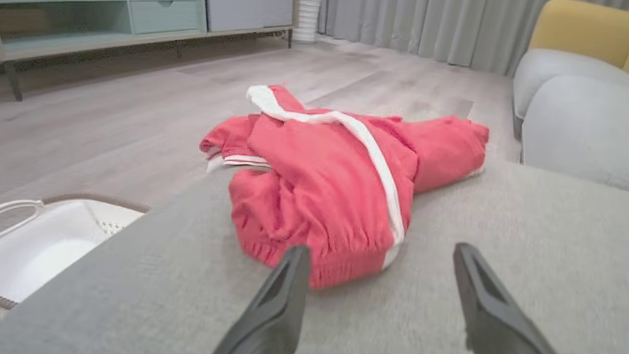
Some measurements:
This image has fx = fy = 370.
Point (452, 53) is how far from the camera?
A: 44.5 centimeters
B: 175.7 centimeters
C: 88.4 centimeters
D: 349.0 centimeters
D
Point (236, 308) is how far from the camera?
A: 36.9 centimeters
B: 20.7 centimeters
B
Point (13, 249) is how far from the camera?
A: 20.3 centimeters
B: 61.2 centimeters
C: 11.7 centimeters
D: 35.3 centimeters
B
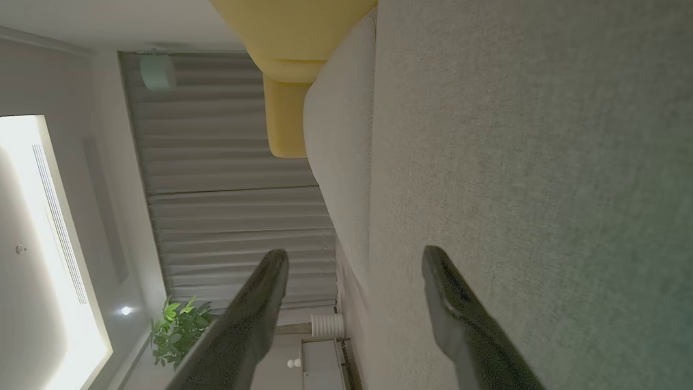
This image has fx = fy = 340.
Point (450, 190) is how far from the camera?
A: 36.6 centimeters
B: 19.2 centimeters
B
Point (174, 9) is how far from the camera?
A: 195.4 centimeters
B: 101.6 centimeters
A
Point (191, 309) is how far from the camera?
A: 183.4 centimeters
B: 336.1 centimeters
B
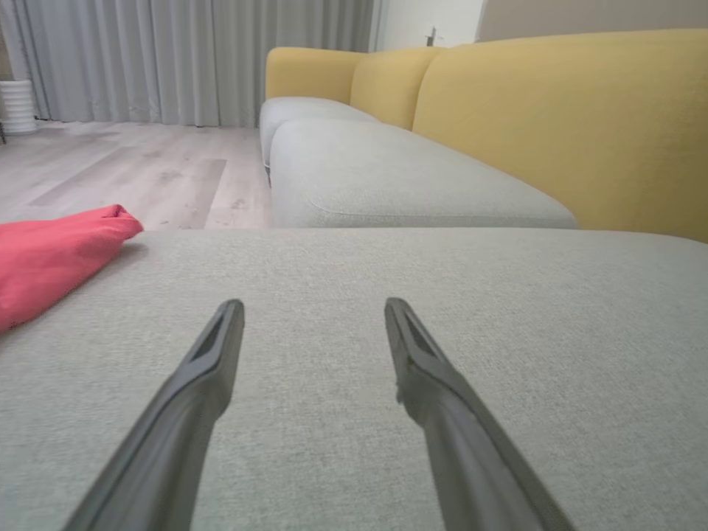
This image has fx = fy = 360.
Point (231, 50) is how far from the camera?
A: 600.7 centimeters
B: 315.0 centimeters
B
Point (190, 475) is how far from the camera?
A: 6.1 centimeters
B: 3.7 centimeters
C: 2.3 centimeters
A
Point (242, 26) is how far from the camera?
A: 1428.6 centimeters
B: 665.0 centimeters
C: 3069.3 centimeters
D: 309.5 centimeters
D
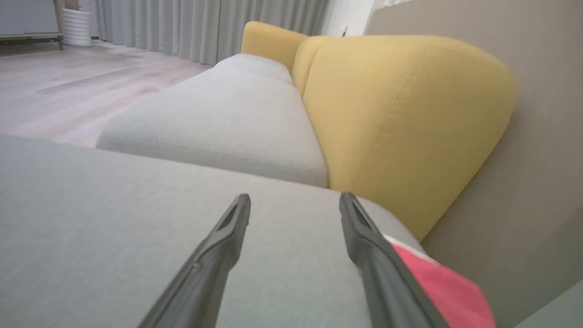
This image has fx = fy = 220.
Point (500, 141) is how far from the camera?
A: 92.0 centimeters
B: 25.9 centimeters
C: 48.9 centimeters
C
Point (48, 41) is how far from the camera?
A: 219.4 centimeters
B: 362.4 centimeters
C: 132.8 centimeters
A
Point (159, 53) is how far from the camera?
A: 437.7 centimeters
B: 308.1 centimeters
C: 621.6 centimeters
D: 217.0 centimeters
B
